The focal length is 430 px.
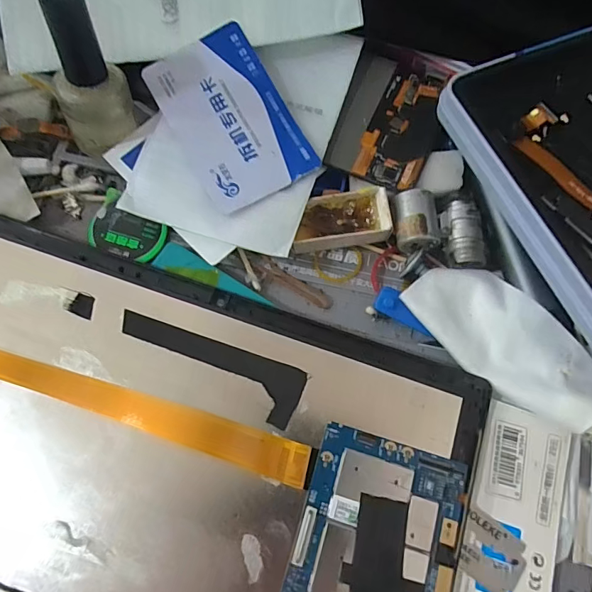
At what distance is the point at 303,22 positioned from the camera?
0.211m

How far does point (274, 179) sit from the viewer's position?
7.92 inches

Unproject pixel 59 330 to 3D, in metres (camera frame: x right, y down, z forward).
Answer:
(-0.100, 0.015, 0.183)

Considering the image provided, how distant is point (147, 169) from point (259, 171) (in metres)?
0.054

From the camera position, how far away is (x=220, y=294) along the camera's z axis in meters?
0.190

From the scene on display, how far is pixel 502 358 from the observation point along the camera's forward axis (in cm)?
18.5

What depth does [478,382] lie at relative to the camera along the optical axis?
18.2 centimetres

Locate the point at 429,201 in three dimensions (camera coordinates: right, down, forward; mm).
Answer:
(62, -44, 202)

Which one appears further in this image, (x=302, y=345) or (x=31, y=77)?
(x=31, y=77)

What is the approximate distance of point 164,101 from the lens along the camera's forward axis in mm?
208

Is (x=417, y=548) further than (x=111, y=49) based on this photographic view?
No

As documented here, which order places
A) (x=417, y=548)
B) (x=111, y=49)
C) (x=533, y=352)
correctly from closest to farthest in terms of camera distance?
(x=417, y=548), (x=533, y=352), (x=111, y=49)

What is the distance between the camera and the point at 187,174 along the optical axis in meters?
0.204

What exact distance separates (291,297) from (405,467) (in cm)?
8.9

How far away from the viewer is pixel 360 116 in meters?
0.215

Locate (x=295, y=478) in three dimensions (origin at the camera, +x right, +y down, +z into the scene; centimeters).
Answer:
(0.0, 7.0, 16.6)

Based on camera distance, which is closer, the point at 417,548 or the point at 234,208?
the point at 417,548

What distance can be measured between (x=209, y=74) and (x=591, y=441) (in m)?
0.238

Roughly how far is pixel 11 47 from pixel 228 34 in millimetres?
104

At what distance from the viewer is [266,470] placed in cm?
16.7

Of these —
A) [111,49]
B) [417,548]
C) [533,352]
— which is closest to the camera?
[417,548]

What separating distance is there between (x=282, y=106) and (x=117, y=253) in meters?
0.106

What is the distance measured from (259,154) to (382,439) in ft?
0.451
